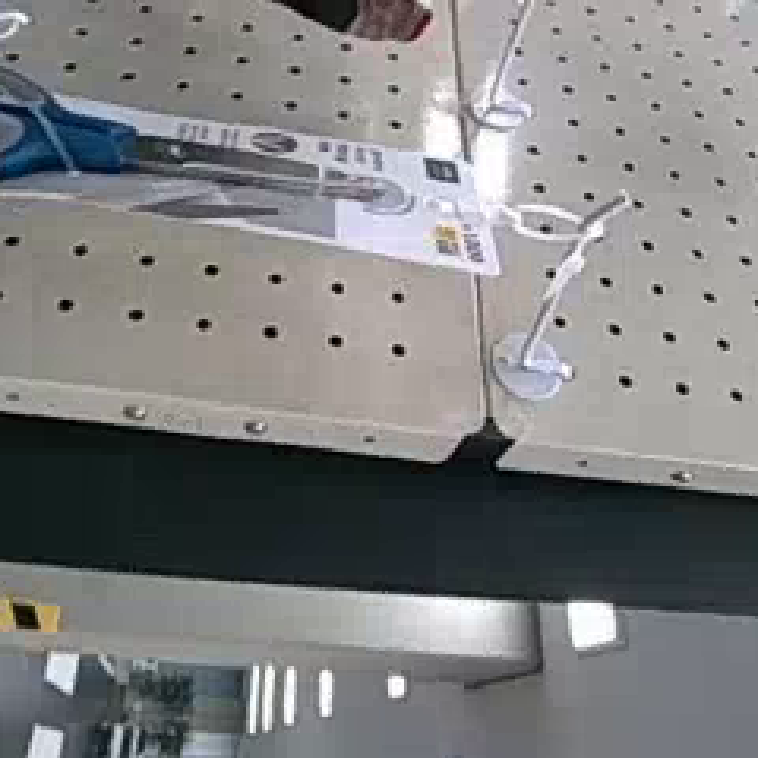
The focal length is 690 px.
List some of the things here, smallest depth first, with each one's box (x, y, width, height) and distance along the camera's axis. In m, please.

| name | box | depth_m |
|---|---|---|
| white metal hook | [493, 193, 139, 208] | 0.308 |
| white metal hook | [467, 0, 67, 133] | 0.392 |

